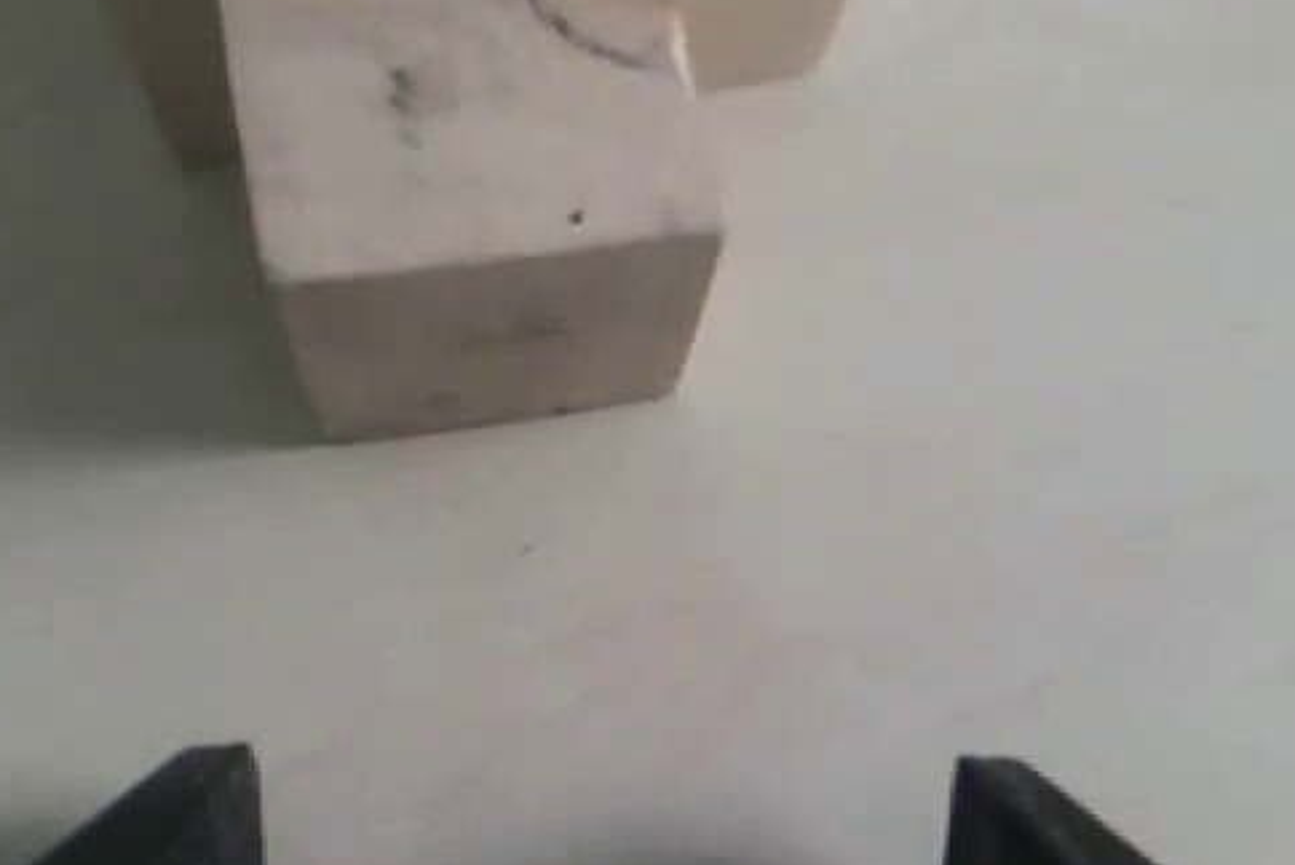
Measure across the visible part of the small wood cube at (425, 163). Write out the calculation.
Real size ≈ 4.0 cm
Edges: (247, 191), (705, 121)
Size in the image = √((705 - 247)² + (191 - 121)²) = 463 px
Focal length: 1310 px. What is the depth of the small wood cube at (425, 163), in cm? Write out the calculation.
Distance = focal length · real size / size in the image = 1310 · 4.0 / 463 = 11.3 cm
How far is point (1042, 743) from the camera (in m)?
0.139
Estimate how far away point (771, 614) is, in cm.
14.2
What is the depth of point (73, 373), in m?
0.144
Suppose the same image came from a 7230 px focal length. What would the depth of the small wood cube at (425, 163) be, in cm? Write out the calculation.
Distance = focal length · real size / size in the image = 7230 · 4.0 / 463 = 62.5 cm
